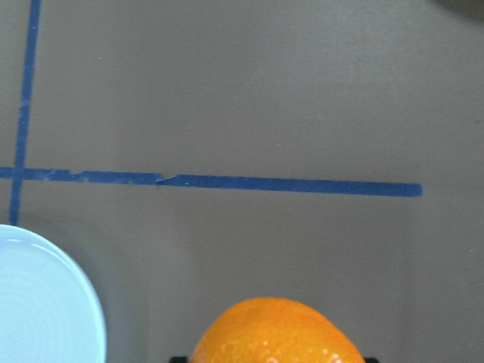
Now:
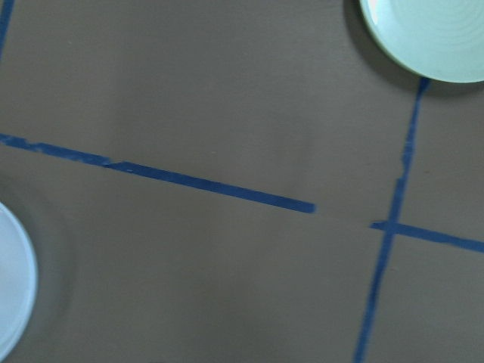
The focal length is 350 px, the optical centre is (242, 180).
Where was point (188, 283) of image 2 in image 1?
hidden
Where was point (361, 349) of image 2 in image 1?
out of view
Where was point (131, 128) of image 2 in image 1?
[181, 136]
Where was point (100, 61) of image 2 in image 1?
[137, 70]
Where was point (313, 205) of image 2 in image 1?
[419, 185]
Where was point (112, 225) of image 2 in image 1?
[176, 251]
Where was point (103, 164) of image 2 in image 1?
[157, 182]
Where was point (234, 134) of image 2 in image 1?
[299, 119]
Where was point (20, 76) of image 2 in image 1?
[56, 104]
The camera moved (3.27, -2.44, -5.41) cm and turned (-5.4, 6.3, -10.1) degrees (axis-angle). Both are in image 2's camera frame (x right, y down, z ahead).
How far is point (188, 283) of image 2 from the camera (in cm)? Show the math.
Same point in image 1: hidden, so can't triangulate
Estimated depth ≈ 32.3 cm
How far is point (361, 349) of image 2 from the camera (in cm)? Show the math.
Same point in image 1: out of view, so can't triangulate
Estimated depth ≈ 32.0 cm
